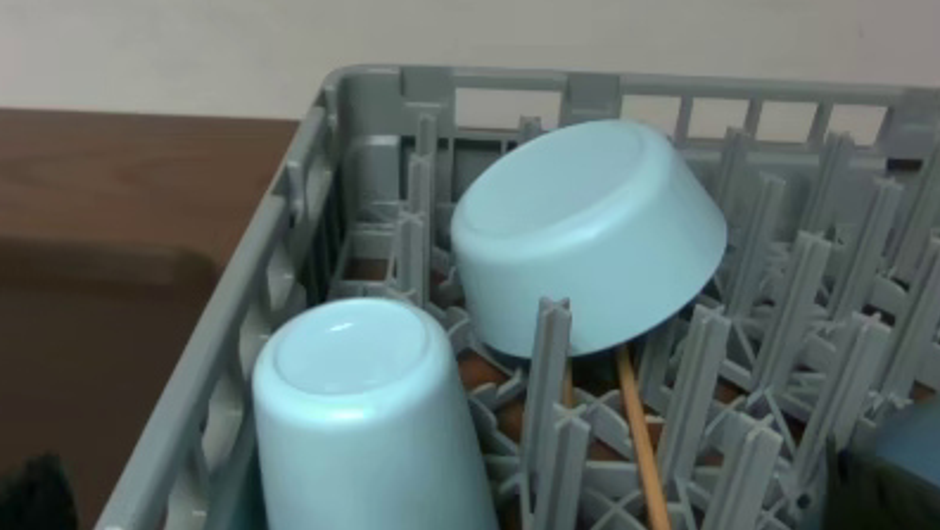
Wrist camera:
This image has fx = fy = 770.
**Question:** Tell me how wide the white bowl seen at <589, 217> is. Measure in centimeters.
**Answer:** 10

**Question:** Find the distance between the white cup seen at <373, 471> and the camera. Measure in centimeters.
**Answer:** 20

